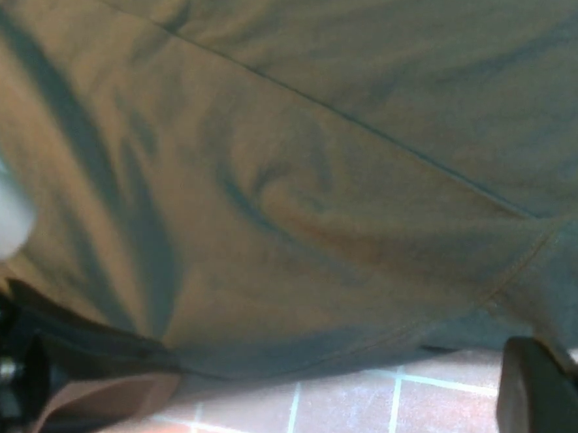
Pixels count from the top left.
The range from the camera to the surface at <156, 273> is 32.6 centimetres.
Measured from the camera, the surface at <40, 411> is 20.4 centimetres away.
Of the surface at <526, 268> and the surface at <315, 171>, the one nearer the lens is the surface at <526, 268>.
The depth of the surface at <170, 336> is 31.2 centimetres.
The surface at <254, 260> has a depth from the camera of 31.4 centimetres.
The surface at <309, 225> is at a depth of 31.2 centimetres.
